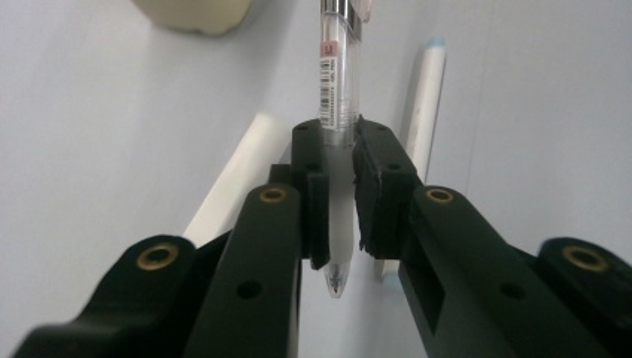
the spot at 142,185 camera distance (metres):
0.20
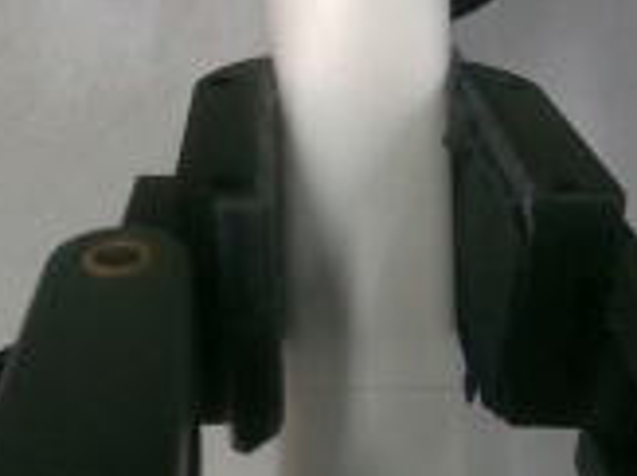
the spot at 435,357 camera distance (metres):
0.08
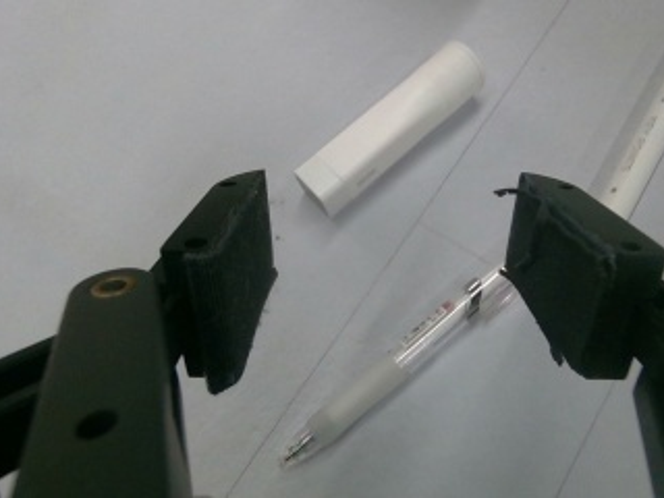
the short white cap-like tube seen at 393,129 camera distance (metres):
0.18
